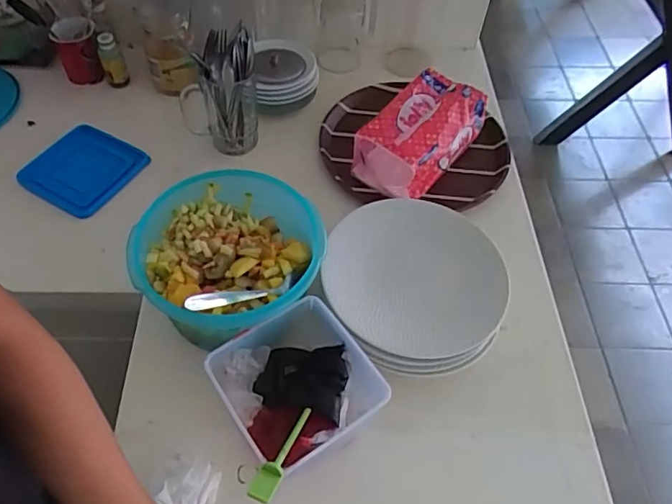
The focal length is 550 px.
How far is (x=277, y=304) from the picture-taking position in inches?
21.36

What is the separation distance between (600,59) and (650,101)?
0.324 metres

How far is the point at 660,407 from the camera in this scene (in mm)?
1472

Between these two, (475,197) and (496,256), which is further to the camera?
(475,197)

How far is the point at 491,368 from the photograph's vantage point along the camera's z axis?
64.4 cm

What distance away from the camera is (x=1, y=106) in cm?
82.3

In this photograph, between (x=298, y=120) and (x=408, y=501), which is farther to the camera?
(x=298, y=120)

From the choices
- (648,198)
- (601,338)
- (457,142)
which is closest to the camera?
(457,142)

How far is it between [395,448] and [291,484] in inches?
4.57

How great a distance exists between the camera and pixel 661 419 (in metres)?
1.449

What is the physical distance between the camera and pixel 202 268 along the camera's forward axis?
592mm

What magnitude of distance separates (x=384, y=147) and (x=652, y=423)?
1.180m

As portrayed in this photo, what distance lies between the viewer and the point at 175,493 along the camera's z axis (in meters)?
0.505

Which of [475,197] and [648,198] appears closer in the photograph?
[475,197]

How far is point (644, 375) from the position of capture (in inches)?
60.28

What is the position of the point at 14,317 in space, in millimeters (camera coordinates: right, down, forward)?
(-206, 42, 339)

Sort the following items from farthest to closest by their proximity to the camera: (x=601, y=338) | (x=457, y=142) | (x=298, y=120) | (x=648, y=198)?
(x=648, y=198), (x=601, y=338), (x=298, y=120), (x=457, y=142)

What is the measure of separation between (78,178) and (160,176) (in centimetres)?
11.2

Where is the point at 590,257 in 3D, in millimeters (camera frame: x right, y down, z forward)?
(810, 17, 1792)

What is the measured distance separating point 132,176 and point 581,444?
666 millimetres

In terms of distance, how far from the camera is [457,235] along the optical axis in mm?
659

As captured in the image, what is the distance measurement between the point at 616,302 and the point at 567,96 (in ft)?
3.110

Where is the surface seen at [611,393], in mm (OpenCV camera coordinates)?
(721, 372, 1482)
